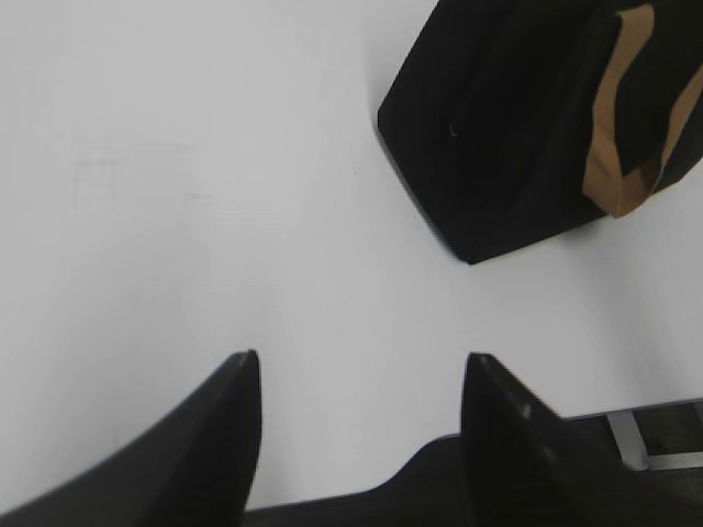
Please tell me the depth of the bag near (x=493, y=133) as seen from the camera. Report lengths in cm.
about 33.7 centimetres
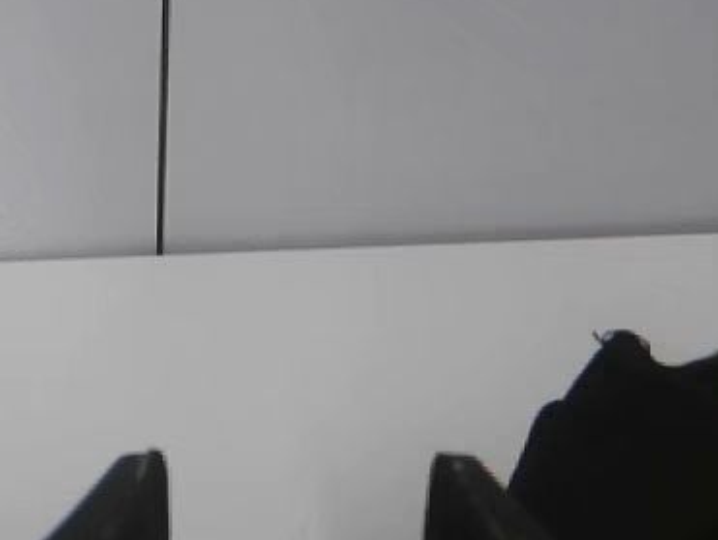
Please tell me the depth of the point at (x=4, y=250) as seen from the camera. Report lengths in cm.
about 55.5 centimetres
